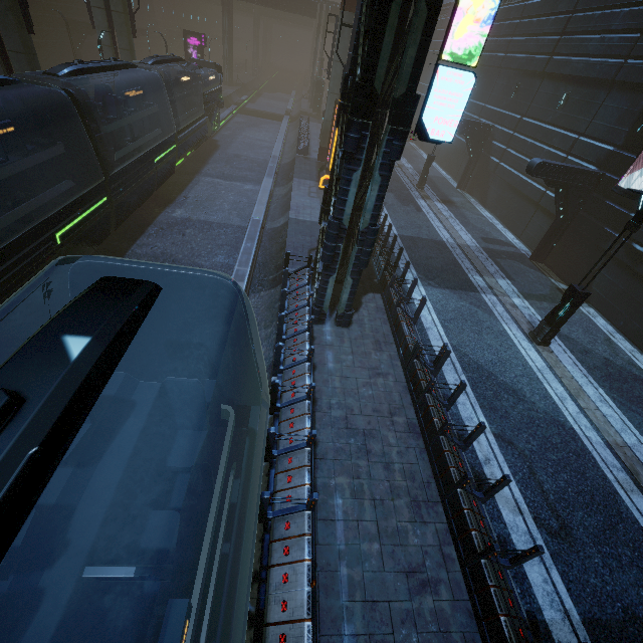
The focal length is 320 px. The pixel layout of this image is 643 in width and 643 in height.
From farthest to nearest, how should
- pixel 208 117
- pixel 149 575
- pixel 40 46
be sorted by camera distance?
pixel 40 46 > pixel 208 117 > pixel 149 575

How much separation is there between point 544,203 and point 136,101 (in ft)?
73.0

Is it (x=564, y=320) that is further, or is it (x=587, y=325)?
(x=587, y=325)

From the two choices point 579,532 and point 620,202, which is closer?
point 579,532

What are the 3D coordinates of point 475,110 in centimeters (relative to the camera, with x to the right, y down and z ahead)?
(1308, -1794, 2727)

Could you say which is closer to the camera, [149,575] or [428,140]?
[149,575]

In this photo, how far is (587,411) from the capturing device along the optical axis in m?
10.0

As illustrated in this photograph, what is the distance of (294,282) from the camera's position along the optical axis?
11.8m

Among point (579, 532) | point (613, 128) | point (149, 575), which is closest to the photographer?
point (149, 575)

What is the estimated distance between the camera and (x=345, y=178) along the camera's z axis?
7883 millimetres

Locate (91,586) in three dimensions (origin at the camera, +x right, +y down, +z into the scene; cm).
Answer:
(-203, 235, 285)

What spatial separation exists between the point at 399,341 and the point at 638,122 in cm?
1537

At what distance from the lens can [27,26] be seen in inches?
519

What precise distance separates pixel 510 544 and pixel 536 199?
1971 cm

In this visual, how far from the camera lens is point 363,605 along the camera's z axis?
5.55 metres

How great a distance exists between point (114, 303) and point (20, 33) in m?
18.9

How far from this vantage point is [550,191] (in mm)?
18656

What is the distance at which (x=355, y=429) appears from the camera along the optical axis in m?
8.13

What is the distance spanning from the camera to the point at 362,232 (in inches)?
346

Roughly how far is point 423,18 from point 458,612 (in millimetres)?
10863

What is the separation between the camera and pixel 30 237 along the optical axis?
8.77 m

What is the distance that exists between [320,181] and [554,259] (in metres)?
14.5

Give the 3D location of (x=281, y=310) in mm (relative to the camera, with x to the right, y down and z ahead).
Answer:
(-1291, -343, 10461)
